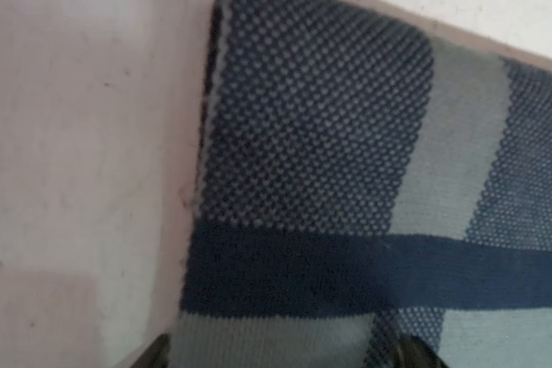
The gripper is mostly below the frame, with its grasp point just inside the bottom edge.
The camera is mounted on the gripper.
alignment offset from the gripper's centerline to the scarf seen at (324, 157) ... 1cm to the right / 5cm up.
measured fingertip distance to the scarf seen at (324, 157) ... 6cm.
